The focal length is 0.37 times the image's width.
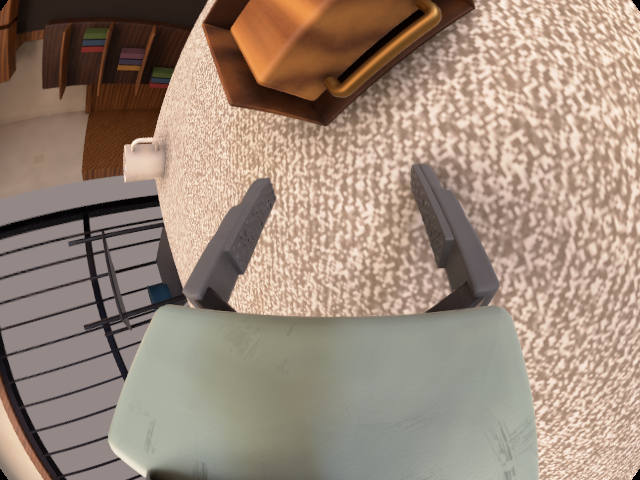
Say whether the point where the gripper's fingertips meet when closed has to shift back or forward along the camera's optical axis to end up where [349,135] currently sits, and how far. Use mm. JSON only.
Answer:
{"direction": "forward", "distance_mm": 21}

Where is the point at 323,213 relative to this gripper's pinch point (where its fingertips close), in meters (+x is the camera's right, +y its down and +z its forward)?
(-0.009, 0.013, 0.049)

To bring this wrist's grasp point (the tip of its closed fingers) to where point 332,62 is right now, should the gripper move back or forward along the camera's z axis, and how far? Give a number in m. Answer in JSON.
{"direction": "back", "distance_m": 0.029}

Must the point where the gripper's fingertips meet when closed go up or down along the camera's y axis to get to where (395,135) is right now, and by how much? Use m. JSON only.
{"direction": "up", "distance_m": 0.030}

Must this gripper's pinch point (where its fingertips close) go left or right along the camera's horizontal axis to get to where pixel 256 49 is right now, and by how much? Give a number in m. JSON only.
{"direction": "left", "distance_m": 0.045}

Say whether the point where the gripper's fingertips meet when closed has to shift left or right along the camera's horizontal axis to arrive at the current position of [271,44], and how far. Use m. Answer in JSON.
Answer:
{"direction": "left", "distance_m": 0.035}

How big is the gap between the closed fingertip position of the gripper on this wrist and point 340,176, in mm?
34

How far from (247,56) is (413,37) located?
0.286ft

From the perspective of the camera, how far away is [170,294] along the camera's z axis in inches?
48.69

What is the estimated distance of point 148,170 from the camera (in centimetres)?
42.4

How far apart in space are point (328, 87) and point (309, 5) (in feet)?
0.16

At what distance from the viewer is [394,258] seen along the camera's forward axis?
147 millimetres

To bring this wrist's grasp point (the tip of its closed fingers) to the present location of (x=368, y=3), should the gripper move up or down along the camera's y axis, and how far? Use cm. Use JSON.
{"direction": "up", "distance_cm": 7.3}

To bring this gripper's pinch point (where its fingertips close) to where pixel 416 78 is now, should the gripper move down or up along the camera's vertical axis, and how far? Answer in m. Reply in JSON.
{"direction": "up", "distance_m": 0.064}

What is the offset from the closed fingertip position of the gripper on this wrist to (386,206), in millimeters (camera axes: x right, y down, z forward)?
(30, 12, 14)

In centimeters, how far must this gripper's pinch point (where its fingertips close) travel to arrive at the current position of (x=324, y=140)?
5.4

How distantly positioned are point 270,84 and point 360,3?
0.06 m

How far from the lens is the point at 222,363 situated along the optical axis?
0.04 m

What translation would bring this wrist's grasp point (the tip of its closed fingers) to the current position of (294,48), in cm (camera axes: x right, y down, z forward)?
(-2.3, -5.5, -4.6)

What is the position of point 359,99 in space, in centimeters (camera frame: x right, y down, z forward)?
(2.7, -9.5, 13.9)
